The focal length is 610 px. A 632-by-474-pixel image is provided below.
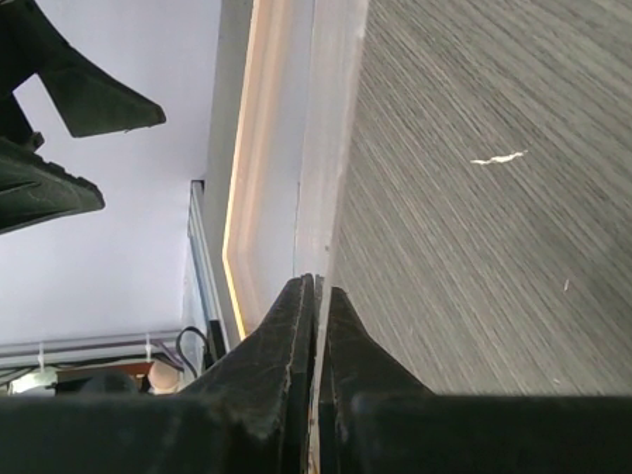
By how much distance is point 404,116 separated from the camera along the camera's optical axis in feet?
0.724

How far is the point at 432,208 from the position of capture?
8.06 inches

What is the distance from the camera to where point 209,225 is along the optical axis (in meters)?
0.658

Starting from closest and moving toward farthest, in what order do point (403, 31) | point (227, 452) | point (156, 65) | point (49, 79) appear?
point (227, 452)
point (403, 31)
point (49, 79)
point (156, 65)

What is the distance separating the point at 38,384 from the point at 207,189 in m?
0.408

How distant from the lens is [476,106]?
0.177 metres

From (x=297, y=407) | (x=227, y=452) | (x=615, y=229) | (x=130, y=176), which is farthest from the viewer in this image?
(x=130, y=176)

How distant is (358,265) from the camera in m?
0.266

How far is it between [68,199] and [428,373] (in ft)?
0.777

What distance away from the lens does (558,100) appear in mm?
145

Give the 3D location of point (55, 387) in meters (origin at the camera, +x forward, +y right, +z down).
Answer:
(0.833, -0.353, 0.204)

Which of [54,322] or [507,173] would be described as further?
[54,322]

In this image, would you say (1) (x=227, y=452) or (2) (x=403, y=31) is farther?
(2) (x=403, y=31)

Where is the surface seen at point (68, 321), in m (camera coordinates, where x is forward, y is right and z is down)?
(0.866, -0.350, 0.119)

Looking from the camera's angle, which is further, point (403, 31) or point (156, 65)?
point (156, 65)

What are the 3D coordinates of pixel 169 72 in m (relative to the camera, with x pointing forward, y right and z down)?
(0.656, -0.158, -0.178)

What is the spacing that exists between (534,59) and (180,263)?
2.440 ft

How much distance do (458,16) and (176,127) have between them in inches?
22.14

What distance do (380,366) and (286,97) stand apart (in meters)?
0.288

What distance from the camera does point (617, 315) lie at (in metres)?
0.131

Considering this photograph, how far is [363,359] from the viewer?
3.70 inches

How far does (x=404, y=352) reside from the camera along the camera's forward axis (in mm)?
229

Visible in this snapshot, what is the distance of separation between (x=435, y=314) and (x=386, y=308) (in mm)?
38
